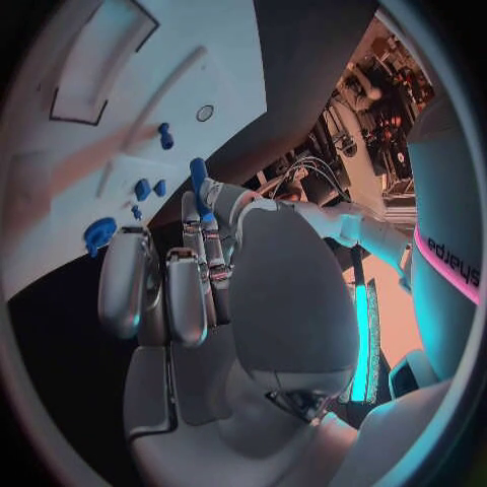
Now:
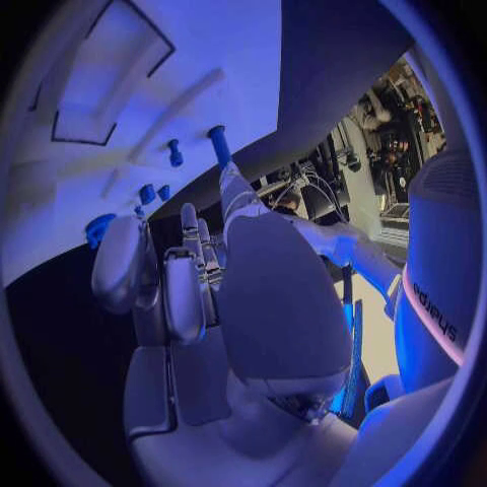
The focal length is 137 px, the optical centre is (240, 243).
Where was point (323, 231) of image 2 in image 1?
[326, 212]
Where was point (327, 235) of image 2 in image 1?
[331, 215]
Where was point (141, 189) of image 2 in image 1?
[136, 184]
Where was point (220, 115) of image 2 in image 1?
[208, 93]
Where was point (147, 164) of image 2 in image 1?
[140, 154]
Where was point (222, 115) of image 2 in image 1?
[210, 93]
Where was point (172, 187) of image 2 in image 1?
[168, 181]
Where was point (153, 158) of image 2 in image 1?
[146, 148]
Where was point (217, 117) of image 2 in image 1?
[205, 96]
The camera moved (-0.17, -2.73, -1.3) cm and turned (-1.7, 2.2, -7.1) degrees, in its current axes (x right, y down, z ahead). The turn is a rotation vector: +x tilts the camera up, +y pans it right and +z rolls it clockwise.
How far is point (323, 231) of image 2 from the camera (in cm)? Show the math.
Match in image 1: (326, 212)
Lens distortion: too large to triangulate
Depth by eye ≈ 43.0 cm
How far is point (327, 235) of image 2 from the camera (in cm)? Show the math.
Match in image 1: (331, 215)
Lens distortion: too large to triangulate
Depth by eye ≈ 43.5 cm
